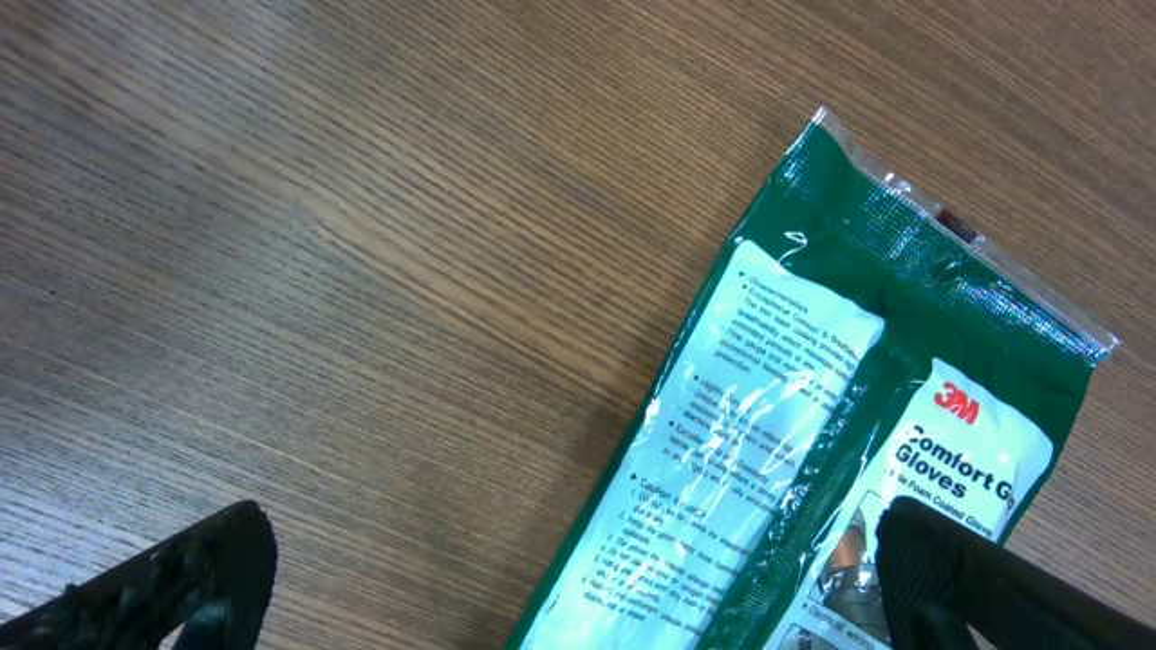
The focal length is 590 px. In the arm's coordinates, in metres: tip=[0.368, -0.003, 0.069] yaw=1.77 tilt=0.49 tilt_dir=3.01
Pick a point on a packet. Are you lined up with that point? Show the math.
Packet: at (880, 362)
Going straight down, the gripper lands at: (528, 439)
Gap right in the image ≈ 0.108 m
Gap up in the image ≈ 0.024 m
Image right, in the arm's axes = (cos(yaw), sin(yaw)) = (cos(1.77), sin(1.77)) = (-0.198, 0.980)
Image up, in the arm's axes = (-sin(yaw), cos(yaw)) = (-0.980, -0.198)
Move = gap right × image right + gap up × image up = 0.108 × (-0.198, 0.980) + 0.024 × (-0.980, -0.198) = (-0.045, 0.101) m
Goal = tip + move = (0.368, -0.003) + (-0.045, 0.101) = (0.323, 0.098) m
Length of the move = √((-0.045)² + 0.101²) = 0.111 m
Lined up (within 0.02 m)? 0.111 ≥ 0.02, so no
